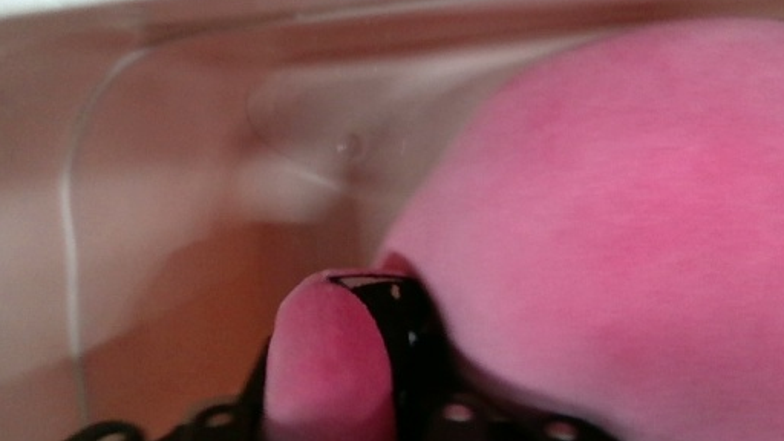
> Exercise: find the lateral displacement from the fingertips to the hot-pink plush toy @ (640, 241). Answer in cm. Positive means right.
5.9
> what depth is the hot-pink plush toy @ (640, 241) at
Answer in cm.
11.7
